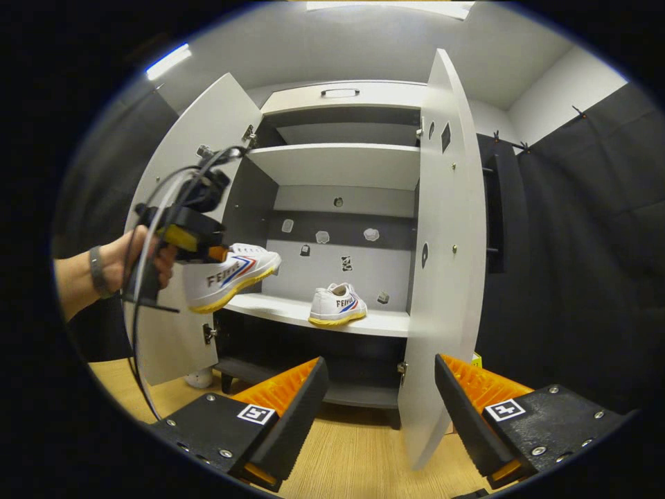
The light shoe cabinet seen at [342, 208]: less than 20 in from camera? Return a boolean.
Answer: false
What is the distance between the spot at pixel [231, 177] and the light shoe cabinet seen at [342, 208], measured point to point? Measure in inches.
Answer: Approximately 15.2 in.
What's the distance between the spot at pixel [561, 254] and the spot at pixel [472, 198]? Measure in inches.
Answer: 31.4 in or so.
depth of the spot at pixel [561, 254]
Measure in inches.
Answer: Close to 19.1 in.
I need to know which of the spot at pixel [449, 104] and the spot at pixel [526, 376] is farther from the camera.
Answer: The spot at pixel [526, 376], it's more distant.
distance camera the spot at pixel [513, 338]
Measure in inches.
Answer: Maybe 23.2 in.
